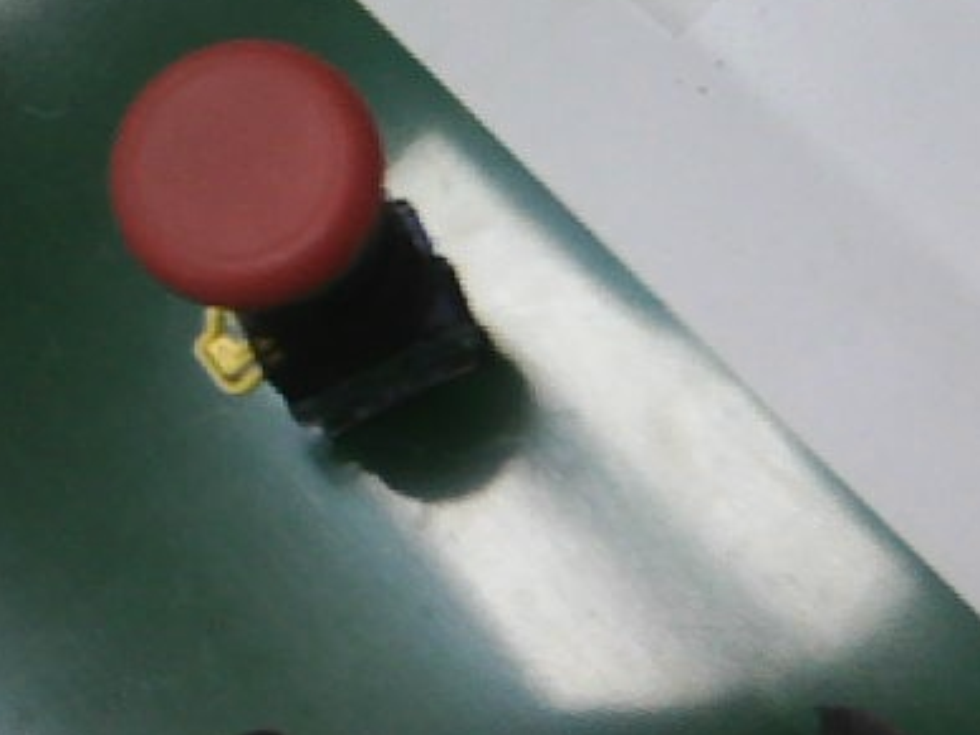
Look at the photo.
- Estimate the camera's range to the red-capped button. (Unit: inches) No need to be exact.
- The camera is separated from the red-capped button by 6 inches.
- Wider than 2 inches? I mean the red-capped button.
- No
